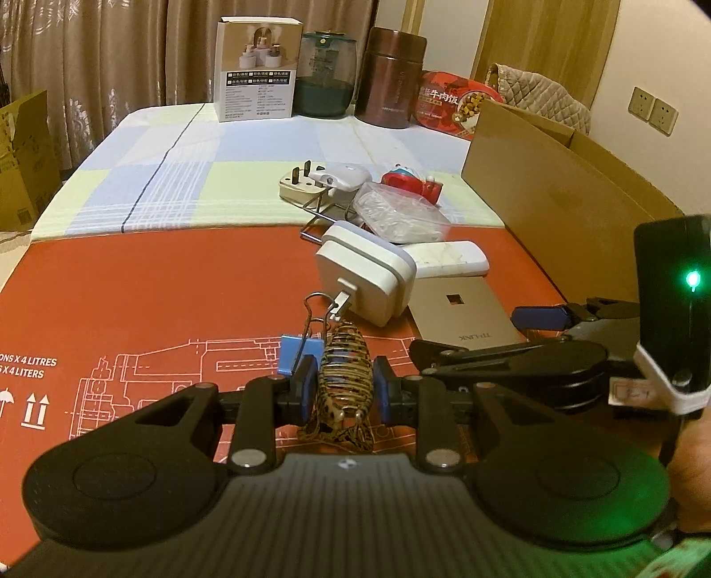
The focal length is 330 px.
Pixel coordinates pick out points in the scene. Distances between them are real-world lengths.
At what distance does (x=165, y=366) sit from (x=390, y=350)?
0.149 metres

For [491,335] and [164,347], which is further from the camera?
[491,335]

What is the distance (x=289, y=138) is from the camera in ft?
1.542

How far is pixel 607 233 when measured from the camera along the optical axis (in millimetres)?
229

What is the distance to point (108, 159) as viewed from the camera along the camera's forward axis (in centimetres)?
36.3

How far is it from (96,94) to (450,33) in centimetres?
145.4

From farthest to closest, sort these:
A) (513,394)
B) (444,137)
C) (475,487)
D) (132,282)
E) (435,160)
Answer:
1. (444,137)
2. (435,160)
3. (132,282)
4. (513,394)
5. (475,487)

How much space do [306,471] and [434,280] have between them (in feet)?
0.738

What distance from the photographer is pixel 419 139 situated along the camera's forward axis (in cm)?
55.7

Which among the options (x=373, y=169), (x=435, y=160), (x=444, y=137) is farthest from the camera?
(x=444, y=137)

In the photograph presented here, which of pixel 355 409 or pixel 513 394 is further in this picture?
pixel 355 409

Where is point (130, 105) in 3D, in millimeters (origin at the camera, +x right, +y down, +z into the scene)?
(-974, -796, 1101)

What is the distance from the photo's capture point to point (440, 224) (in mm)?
303

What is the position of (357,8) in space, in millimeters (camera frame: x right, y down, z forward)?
(48, -1186, 1081)

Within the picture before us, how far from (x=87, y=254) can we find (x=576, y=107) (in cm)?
110.6

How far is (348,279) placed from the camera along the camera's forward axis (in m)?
0.202

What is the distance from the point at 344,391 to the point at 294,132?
1.514 ft

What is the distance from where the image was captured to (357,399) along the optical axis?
0.424 feet

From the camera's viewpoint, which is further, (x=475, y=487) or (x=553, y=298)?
(x=553, y=298)

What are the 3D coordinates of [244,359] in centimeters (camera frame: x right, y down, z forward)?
(-6.4, 4.8, 19.6)

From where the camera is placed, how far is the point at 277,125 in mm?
506

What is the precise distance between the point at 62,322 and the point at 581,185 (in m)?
0.460

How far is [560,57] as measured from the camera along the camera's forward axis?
619mm
